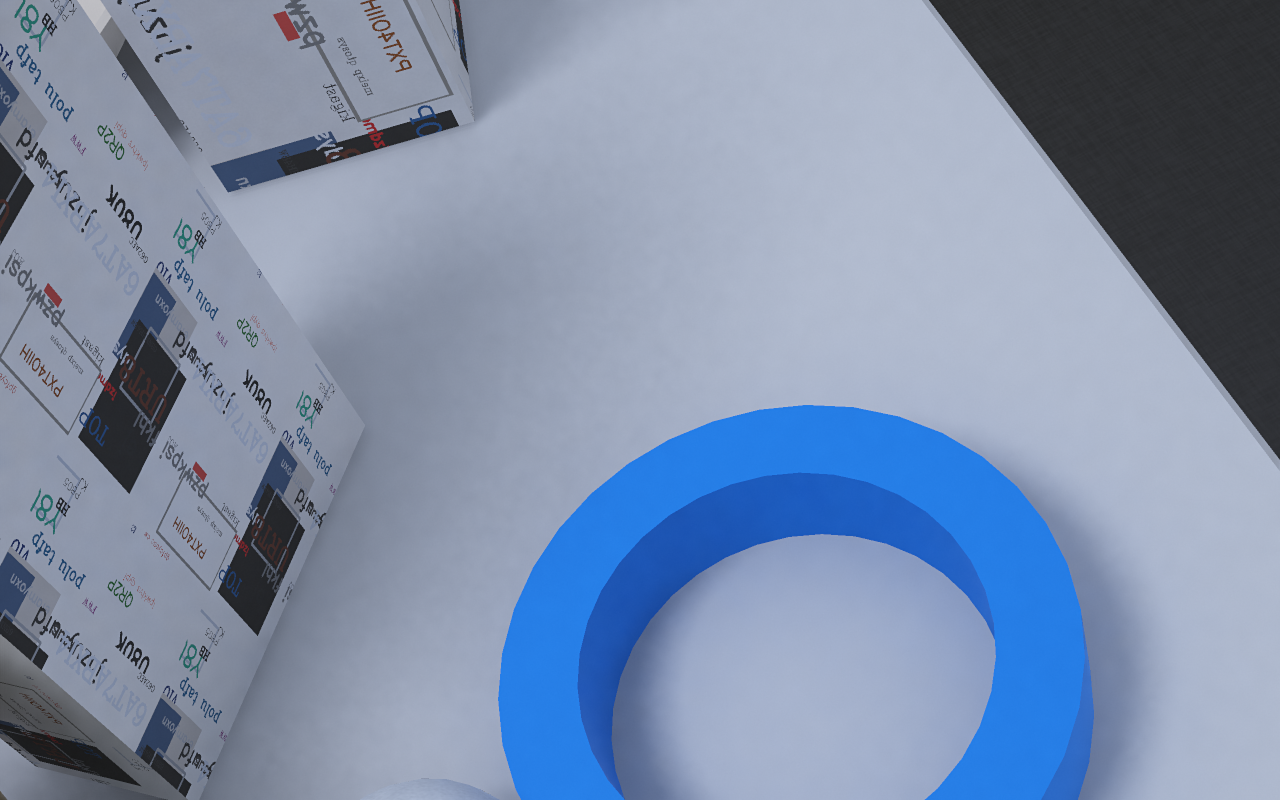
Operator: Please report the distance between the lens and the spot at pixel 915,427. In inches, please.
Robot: 15.0
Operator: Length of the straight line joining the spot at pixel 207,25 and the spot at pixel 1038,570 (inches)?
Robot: 8.7
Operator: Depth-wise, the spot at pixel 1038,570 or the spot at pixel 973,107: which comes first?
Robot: spot at pixel 1038,570
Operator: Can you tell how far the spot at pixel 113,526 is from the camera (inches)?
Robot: 14.3
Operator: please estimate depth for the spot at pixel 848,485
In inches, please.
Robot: 15.0
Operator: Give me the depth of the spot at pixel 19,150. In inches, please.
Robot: 12.9
